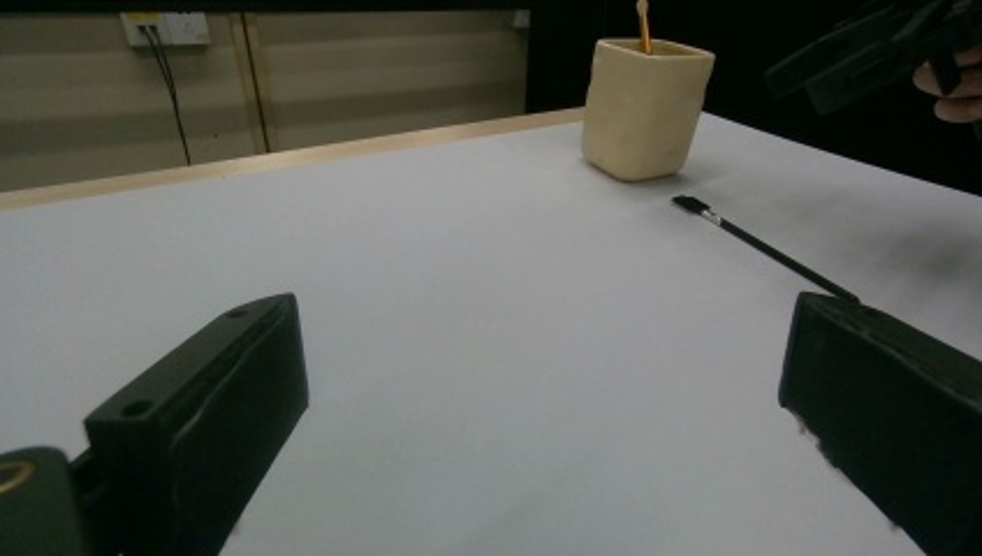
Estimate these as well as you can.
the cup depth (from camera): 41 cm
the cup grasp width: 10 cm
